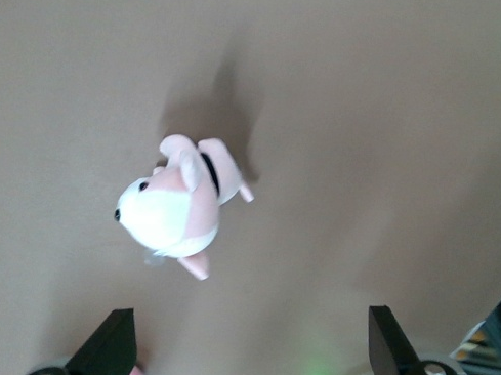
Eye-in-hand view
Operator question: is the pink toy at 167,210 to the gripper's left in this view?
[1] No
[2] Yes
2
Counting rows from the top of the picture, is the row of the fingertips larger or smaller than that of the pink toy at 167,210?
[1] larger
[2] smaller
1
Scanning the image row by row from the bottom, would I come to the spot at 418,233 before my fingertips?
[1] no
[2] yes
1
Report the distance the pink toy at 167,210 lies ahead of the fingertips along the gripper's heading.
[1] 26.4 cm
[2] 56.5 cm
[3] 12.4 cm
1
